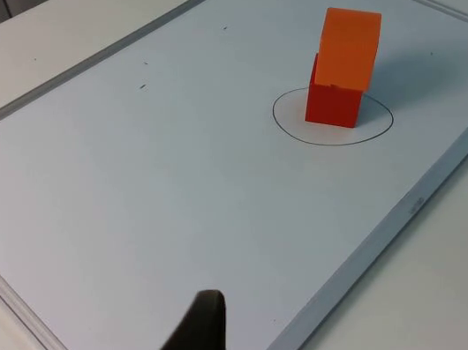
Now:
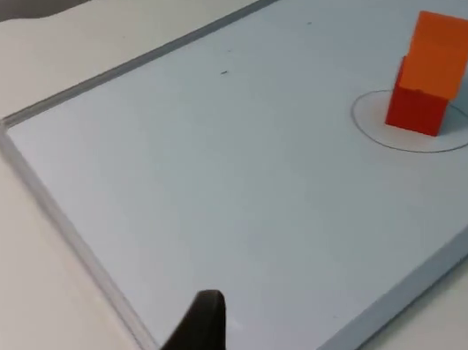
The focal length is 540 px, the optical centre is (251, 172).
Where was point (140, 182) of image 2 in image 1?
[66, 209]
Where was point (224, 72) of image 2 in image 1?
[143, 86]
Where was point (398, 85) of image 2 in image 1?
[313, 83]
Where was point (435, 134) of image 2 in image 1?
[353, 126]
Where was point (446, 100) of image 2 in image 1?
[360, 93]
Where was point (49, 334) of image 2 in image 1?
out of view
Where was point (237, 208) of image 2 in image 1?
[168, 223]
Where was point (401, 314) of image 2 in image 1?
[338, 306]
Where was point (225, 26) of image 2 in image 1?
[140, 39]
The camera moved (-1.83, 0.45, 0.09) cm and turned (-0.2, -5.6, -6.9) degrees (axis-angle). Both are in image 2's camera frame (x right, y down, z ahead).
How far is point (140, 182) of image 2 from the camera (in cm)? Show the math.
In image 1: (66, 209)
Lens distortion: small
Without the rotation = (66, 209) rotated by (0.2, 5.6, 6.9) degrees = (120, 187)
Parallax in x = 120 - 140 = -20 px
Pixels from centre = 120 - 251 = -131 px
Depth = (focal length · move right - pixels from centre · move ahead) / parallax = (540 · (-1.83) - (-131) · 0.09) / (-20) = (-988.2 - (-11.79)) / (-20) = -976.41 / (-20) = 48.8 cm
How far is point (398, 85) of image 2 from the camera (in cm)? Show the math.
In image 1: (313, 83)
Lens distortion: small
Without the rotation = (313, 83) rotated by (0.2, 5.6, 6.9) degrees = (378, 91)
Parallax in x = 378 - 398 = -20 px
Pixels from centre = 378 - 251 = 127 px
Depth = (focal length · move right - pixels from centre · move ahead) / parallax = (540 · (-1.83) - 127 · 0.09) / (-20) = (-988.2 - 11.43) / (-20) = -999.63 / (-20) = 50.0 cm
